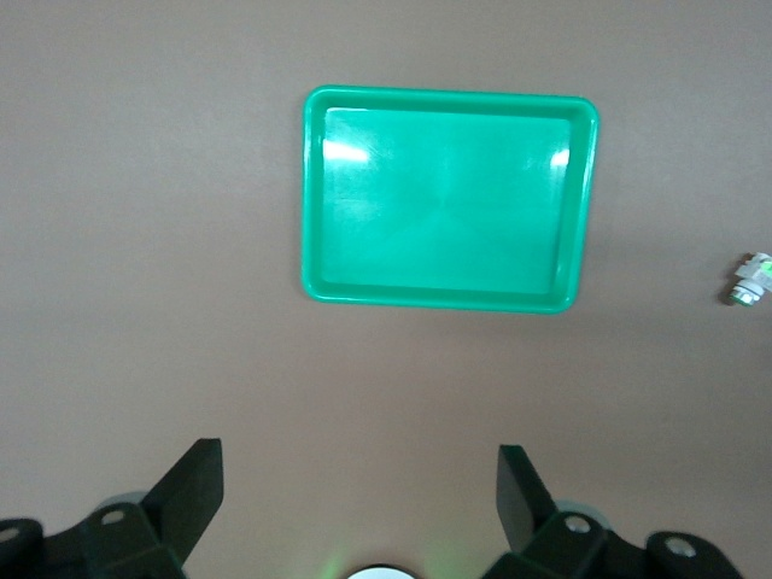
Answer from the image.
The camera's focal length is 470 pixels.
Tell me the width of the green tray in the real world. 339 millimetres
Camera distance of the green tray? 573 millimetres
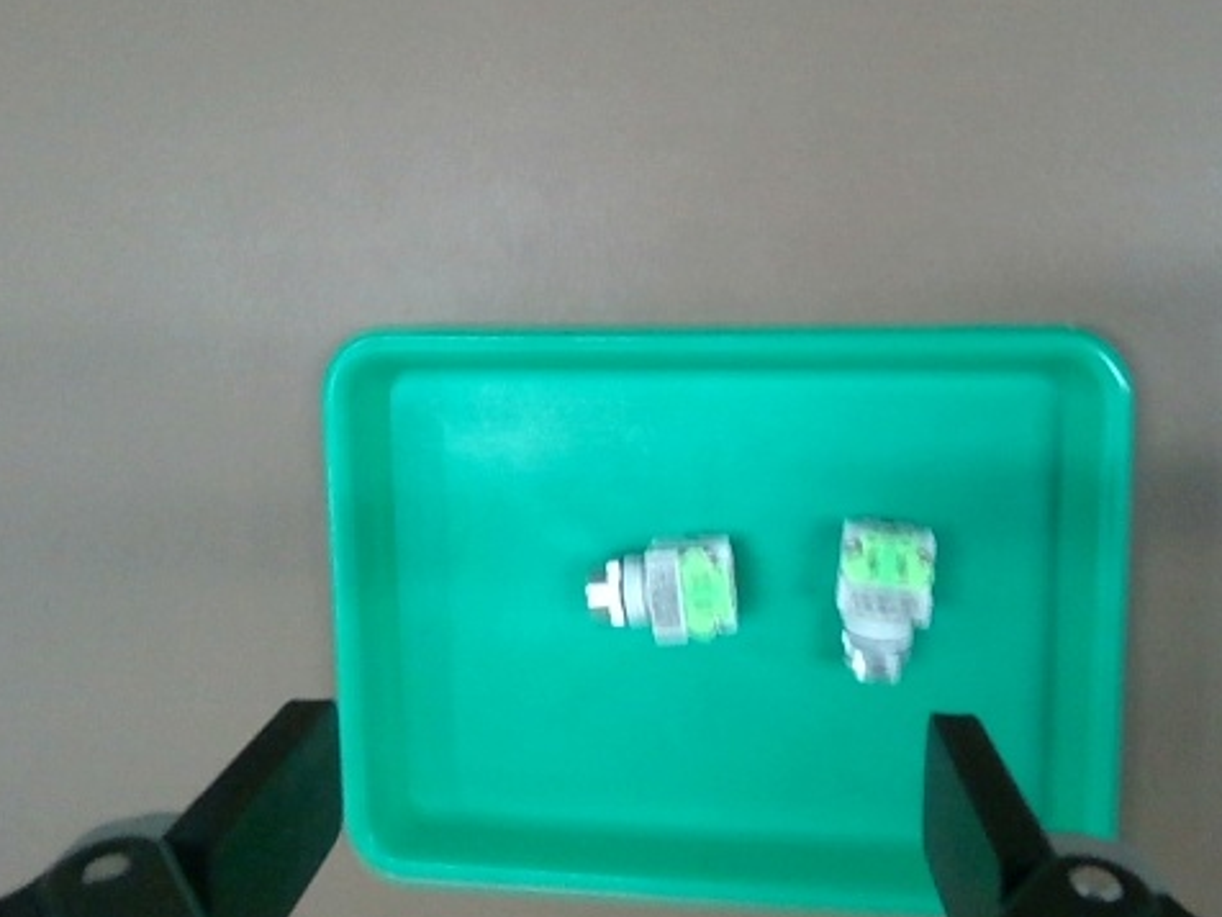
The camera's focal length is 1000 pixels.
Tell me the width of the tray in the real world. 341 millimetres
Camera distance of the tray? 449 millimetres
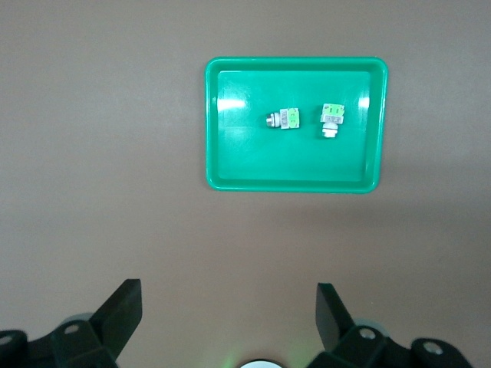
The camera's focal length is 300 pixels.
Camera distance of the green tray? 604 millimetres
